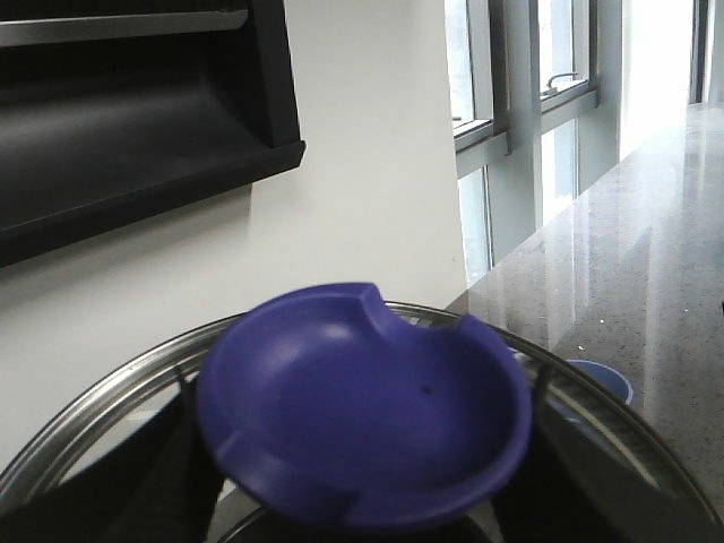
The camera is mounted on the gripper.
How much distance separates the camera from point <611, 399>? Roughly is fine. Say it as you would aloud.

seventeen centimetres

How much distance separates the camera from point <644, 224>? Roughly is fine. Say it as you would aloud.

one hundred seven centimetres

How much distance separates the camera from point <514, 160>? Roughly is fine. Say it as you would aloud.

one hundred seventy-eight centimetres

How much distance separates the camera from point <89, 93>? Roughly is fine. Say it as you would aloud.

thirty-eight centimetres

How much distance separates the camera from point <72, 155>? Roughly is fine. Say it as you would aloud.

thirty-six centimetres

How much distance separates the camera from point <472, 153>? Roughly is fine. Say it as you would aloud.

one hundred sixty-three centimetres

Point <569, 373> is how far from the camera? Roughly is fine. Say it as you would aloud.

eighteen centimetres

